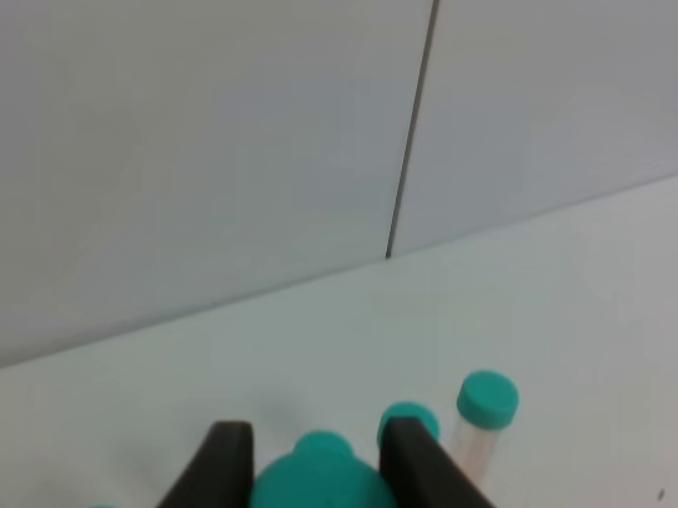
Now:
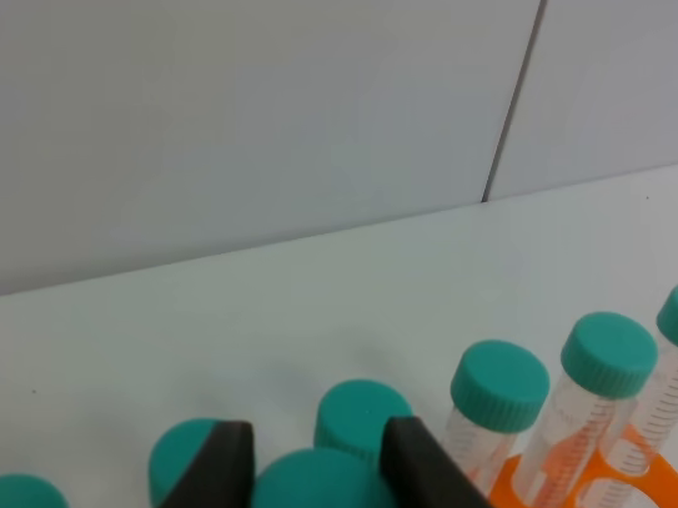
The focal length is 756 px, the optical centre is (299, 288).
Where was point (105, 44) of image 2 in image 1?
[20, 183]
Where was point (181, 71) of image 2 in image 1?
[86, 196]
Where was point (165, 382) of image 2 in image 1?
[83, 454]
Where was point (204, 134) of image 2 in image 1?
[110, 240]
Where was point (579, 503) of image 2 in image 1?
out of view
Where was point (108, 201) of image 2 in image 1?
[31, 299]
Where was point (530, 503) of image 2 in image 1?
out of view
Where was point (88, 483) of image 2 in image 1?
out of view
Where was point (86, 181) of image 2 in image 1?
[12, 286]
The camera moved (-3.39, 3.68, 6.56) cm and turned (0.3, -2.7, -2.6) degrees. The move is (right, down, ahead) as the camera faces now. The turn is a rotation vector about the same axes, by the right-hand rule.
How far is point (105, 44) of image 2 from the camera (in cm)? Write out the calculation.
Same point in image 1: (20, 183)
Lens distortion: small
Corrected for the turn = (20, 183) rotated by (-0.3, 2.7, 2.6) degrees = (65, 177)
Parallax in y = 177 − 44 = 133 px
Pixels from centre = 177 − 288 = -111 px
Depth = (focal length × move down − pixels from centre × move ahead) ÷ parallax = (756 × 3.68 − (-111) × 6.56) ÷ 133 = (2782.08 − (-728.16)) ÷ 133 = 3510.24 ÷ 133 = 26.4 cm
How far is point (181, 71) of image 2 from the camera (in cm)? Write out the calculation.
Same point in image 1: (86, 196)
Lens distortion: small
Corrected for the turn = (86, 196) rotated by (-0.3, 2.7, 2.6) degrees = (128, 192)
Parallax in y = 192 − 71 = 121 px
Pixels from centre = 192 − 288 = -96 px
Depth = (focal length × move down − pixels from centre × move ahead) ÷ parallax = (756 × 3.68 − (-96) × 6.56) ÷ 121 = (2782.08 − (-629.76)) ÷ 121 = 3411.84 ÷ 121 = 28.2 cm
